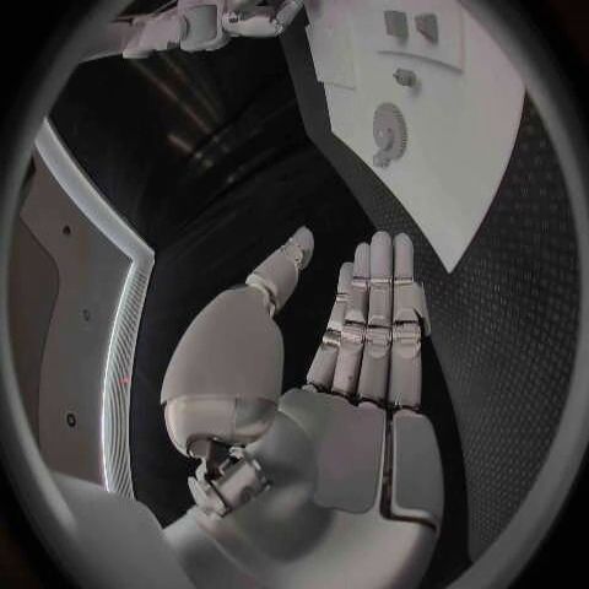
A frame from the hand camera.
Input: depth from camera for the point at (157, 248)
Reply in plain English.
Output: Approximately 1.424 metres.
Input: How long would a straight line from the point at (405, 178) to the point at (441, 293) be? Reply in plain English.
Output: I get 0.136 metres.
Input: If you measured straight from the point at (273, 187) to the point at (226, 173) with a ruler, what would you get? Reply in plain English.
Output: My estimate is 0.426 metres.
